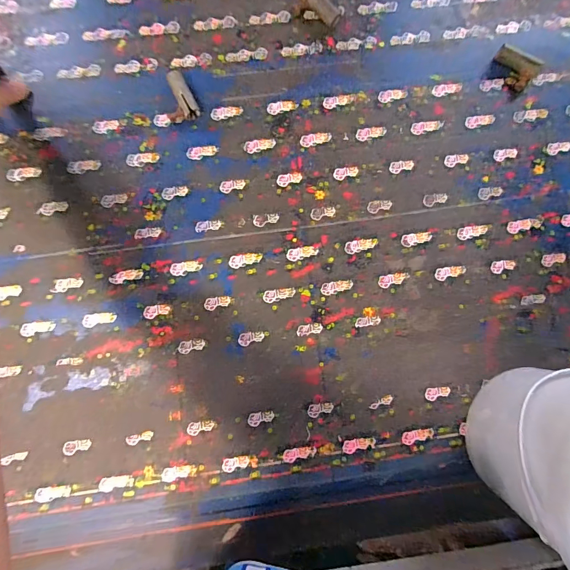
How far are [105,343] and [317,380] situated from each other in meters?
0.273

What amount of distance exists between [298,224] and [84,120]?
317 mm

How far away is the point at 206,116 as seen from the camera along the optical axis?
0.473 meters

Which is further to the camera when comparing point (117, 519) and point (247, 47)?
point (247, 47)

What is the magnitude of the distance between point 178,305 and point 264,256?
0.421 feet

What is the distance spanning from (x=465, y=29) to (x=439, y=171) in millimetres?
220

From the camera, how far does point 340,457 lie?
0.443 m

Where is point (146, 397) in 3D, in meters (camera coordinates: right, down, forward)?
(-0.175, 0.142, 0.440)

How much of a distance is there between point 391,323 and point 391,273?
0.067 meters

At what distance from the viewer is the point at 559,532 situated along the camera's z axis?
289 millimetres

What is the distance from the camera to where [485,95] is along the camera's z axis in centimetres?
49.4

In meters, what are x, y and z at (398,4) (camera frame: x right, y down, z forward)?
(0.164, -0.405, 0.504)

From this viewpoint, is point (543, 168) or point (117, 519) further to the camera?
point (543, 168)

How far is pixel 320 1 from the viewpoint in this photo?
0.491 m

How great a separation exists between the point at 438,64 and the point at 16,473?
77.3 cm

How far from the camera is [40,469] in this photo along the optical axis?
0.427m

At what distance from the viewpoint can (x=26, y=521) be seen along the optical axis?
42.5 centimetres

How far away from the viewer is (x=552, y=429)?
31.7 centimetres

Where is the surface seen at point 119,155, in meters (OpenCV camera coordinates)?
(-0.220, -0.173, 0.465)

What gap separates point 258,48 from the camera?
0.487 meters
